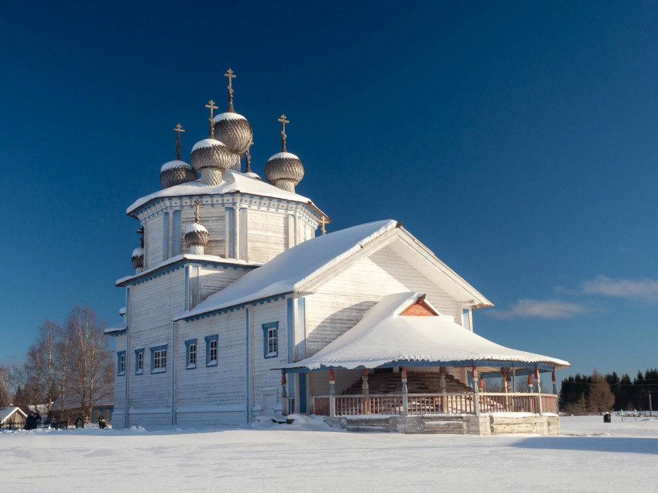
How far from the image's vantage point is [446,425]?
2028cm

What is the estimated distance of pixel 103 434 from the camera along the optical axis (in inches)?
837

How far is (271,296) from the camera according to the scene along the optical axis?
78.2ft

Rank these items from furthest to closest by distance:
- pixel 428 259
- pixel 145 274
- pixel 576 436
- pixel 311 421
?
pixel 145 274 → pixel 428 259 → pixel 311 421 → pixel 576 436

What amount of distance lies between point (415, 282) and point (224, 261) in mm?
7670

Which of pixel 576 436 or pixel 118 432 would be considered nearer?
pixel 576 436

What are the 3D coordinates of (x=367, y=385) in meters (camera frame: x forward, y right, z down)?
(21.82, 1.10, 3.96)

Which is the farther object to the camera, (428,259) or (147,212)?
(147,212)

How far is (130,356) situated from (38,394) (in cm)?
2096

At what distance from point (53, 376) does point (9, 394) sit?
1887 cm

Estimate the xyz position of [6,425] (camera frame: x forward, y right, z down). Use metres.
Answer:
(47.05, -19.82, 10.98)

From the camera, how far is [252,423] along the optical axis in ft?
78.1

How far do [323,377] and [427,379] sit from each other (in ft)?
10.7

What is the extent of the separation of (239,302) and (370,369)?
187 inches

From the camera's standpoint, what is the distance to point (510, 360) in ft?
69.4

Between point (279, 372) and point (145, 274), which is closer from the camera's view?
point (279, 372)

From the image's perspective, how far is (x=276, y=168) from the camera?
35.1m

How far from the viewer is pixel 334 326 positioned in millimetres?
24673

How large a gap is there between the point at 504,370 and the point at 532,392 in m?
1.49

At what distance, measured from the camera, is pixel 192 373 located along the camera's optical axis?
28303 millimetres

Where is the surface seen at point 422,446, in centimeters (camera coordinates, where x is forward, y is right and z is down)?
(1546, 189, 402)

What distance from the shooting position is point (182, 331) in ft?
96.2

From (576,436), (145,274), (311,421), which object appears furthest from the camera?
(145,274)
